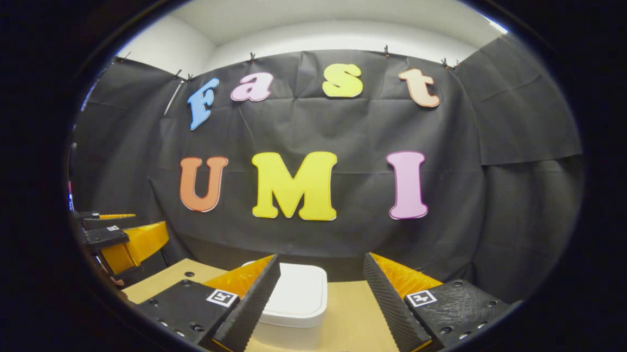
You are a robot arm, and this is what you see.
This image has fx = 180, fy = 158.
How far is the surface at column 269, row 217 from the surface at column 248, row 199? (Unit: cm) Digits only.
12.7

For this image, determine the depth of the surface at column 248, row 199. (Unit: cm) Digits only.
68.8

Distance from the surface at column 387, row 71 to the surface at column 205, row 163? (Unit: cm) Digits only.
104.6

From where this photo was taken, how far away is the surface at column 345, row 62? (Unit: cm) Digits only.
71.8

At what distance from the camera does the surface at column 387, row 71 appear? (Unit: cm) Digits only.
66.8

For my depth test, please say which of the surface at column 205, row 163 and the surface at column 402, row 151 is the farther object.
surface at column 205, row 163

